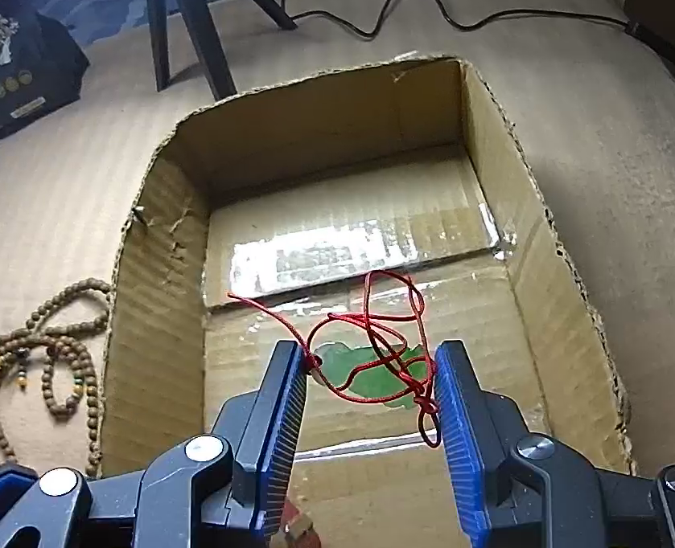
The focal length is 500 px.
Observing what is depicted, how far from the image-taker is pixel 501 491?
7.3cm

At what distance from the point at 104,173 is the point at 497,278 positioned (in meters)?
0.30

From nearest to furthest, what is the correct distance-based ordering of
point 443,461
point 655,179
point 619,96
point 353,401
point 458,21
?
point 443,461
point 353,401
point 655,179
point 619,96
point 458,21

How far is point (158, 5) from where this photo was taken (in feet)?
1.08

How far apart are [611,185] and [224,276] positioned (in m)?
0.22

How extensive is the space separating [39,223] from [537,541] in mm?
393

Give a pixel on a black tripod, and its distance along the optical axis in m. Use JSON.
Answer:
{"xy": [196, 10], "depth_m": 0.294}

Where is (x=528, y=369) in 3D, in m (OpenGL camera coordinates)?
(0.080, -0.042, -0.198)

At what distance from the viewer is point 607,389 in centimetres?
13.5

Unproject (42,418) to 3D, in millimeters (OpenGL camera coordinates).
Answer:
(-175, -89, -248)

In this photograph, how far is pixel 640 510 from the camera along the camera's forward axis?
0.06 metres

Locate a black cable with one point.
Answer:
[455,22]

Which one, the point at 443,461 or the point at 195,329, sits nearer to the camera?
the point at 443,461

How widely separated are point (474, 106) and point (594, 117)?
0.10 meters

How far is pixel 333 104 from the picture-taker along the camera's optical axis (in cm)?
24.9

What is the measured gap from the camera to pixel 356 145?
0.884 feet

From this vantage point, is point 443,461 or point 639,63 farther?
point 639,63

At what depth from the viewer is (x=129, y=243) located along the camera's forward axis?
21.4 cm

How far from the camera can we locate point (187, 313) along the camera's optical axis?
24.0cm
